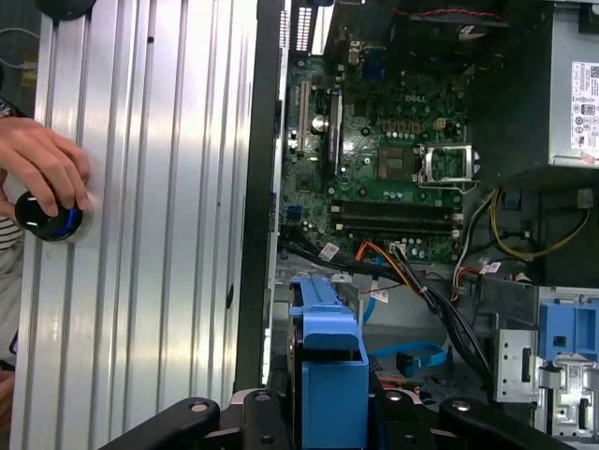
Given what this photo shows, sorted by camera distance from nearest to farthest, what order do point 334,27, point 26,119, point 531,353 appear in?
point 531,353
point 334,27
point 26,119

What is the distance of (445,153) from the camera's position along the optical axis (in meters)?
0.460

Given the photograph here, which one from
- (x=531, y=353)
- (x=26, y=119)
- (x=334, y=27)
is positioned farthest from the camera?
(x=26, y=119)

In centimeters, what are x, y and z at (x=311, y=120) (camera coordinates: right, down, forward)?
(1.7, -13.3, 45.3)

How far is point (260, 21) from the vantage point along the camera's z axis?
298mm

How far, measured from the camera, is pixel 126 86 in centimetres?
46.9

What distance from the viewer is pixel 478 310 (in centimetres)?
40.2

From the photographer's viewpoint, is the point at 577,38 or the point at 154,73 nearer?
the point at 577,38

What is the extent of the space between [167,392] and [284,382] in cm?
38.6

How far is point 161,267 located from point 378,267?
26.4cm

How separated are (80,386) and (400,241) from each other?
1.410 feet

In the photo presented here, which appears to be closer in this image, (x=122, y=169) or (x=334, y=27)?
(x=334, y=27)

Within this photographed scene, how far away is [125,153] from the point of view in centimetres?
46.8

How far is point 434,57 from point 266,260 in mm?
281

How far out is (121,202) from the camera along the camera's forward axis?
0.464 metres

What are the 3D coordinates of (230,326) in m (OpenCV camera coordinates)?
(-0.084, 0.122, 0.466)

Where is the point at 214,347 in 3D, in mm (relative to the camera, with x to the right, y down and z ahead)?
(-103, 147, 462)

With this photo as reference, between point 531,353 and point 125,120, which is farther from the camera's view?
point 125,120

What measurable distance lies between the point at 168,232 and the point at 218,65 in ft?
0.733

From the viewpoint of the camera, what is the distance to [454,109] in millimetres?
463

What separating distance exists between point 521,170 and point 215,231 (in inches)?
13.52

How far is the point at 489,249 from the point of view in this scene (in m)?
0.467

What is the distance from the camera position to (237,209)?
469mm
